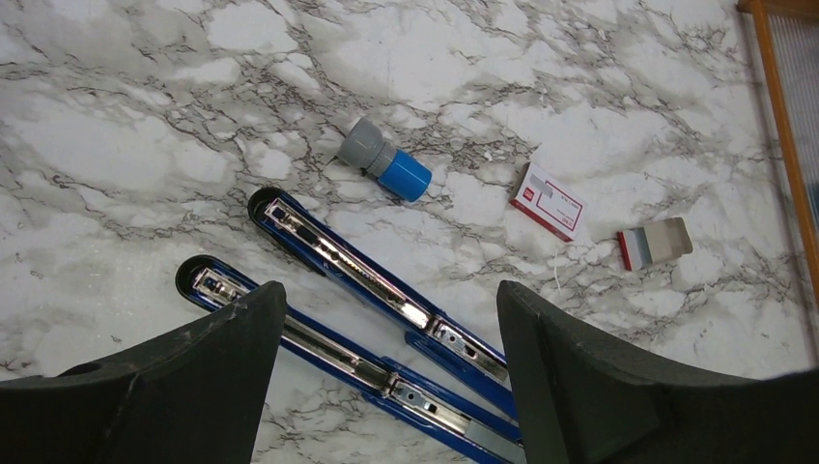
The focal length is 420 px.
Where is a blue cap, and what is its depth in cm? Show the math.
Position in the image: (405, 178)
Edge pixels: (389, 166), (425, 189)
Size in the image = √((425 - 389)² + (189 - 166)²) = 43 px
True size ≈ 3.0 cm
Distance from the camera = focal length · true size / size in the image = 420 · 3.0 / 43 = 29.3 cm
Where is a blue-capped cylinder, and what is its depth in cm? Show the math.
Position in the image: (368, 152)
Edge pixels: (347, 135), (426, 187)
Size in the image = √((426 - 347)² + (187 - 135)²) = 95 px
True size ≈ 6.5 cm
Distance from the camera = focal length · true size / size in the image = 420 · 6.5 / 95 = 28.7 cm
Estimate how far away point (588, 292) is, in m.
0.370
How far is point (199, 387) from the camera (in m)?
0.087
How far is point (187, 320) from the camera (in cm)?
25.2
